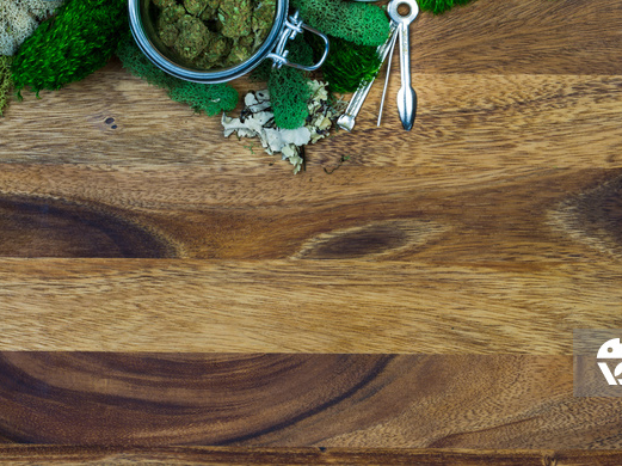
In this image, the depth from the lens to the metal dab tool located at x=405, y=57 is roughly 33 centimetres.
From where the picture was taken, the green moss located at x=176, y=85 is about 32 centimetres away.
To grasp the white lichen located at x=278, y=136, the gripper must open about 4 centimetres.
